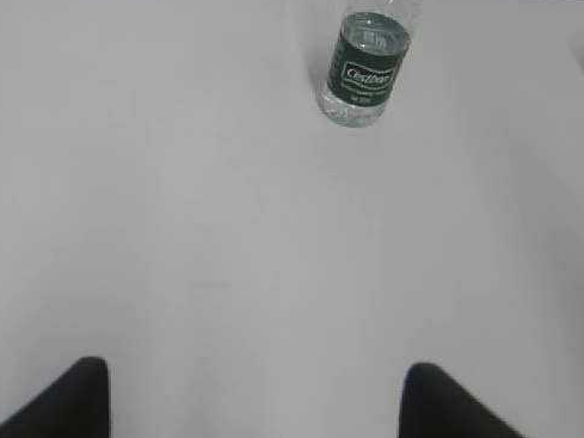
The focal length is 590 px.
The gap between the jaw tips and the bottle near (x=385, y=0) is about 39.6 centimeters.
